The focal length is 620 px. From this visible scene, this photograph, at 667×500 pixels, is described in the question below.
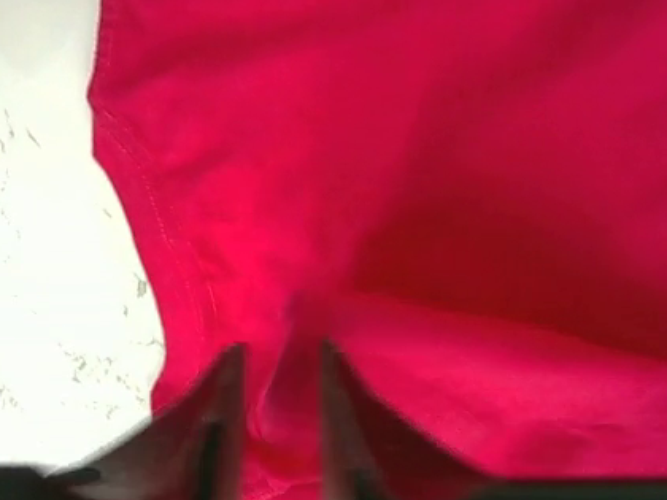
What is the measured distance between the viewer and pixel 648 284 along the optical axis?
0.202m

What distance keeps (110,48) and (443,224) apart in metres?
0.138

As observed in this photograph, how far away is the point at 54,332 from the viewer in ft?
1.095

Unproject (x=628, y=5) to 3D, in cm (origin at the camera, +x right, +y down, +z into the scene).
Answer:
(7.6, -6.3, 16.9)

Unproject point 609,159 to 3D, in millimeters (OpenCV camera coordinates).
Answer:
(80, -26, 188)

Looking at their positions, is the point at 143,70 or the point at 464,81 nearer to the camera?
the point at 464,81

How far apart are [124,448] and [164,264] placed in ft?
0.643

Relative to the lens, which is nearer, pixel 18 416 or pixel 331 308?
pixel 331 308

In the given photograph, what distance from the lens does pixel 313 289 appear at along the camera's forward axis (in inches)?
9.79

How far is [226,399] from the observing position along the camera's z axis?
103 millimetres

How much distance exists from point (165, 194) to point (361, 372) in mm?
108

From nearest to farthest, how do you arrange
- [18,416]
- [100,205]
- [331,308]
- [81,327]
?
[331,308]
[100,205]
[81,327]
[18,416]

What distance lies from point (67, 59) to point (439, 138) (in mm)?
151

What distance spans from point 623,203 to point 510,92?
0.155ft

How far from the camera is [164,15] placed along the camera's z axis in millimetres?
216

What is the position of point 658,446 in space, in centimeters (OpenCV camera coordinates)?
(11.5, 7.0, 22.5)

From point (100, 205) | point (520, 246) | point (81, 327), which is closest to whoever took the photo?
point (520, 246)

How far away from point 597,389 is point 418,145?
4.18 inches

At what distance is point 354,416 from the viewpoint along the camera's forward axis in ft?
0.313

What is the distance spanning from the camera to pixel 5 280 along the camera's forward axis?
32.8cm

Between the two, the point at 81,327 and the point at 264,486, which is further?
the point at 81,327

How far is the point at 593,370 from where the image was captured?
0.219 meters

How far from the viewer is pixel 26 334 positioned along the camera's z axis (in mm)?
345
